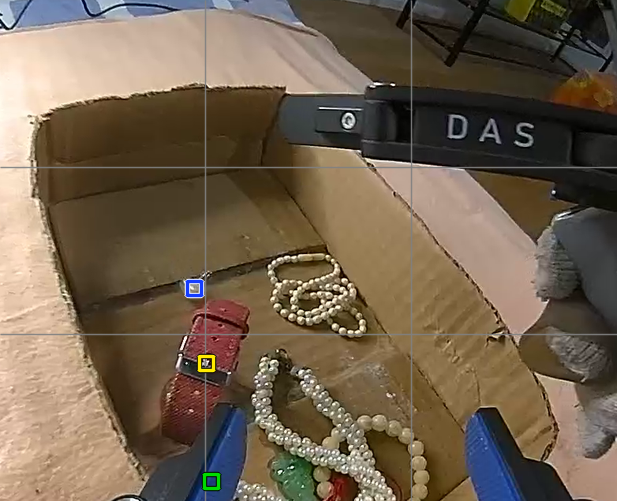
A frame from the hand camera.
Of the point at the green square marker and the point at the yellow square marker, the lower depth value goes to the point at the green square marker.
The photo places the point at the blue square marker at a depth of 9.9 in.
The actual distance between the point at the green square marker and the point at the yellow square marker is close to 3.1 in.
